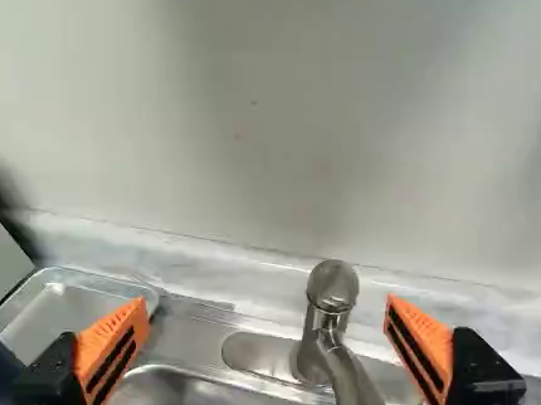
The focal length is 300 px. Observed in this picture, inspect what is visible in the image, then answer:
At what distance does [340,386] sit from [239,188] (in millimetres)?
241

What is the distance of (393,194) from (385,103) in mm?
97

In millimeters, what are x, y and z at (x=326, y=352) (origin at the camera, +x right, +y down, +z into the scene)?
(48, 129, 245)

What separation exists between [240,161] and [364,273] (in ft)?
0.699

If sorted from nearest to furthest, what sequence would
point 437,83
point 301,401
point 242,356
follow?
1. point 437,83
2. point 301,401
3. point 242,356

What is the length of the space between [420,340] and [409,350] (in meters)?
0.016

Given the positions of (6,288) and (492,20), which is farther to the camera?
(6,288)

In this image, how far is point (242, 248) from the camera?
42.4cm

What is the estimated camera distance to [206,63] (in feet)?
0.953

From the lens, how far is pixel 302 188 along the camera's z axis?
0.346 m

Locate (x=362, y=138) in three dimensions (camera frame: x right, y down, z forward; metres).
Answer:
(0.088, -0.060, 0.297)

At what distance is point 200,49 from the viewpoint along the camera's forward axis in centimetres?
28.4

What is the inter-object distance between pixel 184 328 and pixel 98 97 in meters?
0.319

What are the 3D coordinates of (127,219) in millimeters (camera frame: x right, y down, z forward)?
(-219, 26, 453)

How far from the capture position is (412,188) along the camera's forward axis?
0.315 m

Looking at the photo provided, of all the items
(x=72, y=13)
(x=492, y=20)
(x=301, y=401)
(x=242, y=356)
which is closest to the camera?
(x=492, y=20)

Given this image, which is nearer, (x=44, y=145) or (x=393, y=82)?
(x=393, y=82)

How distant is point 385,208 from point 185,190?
0.245 m

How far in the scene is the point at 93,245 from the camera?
0.469 metres

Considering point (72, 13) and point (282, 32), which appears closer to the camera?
point (282, 32)

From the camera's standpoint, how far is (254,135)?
32.1 centimetres

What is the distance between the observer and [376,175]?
0.315 meters

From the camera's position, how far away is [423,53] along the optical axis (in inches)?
9.74
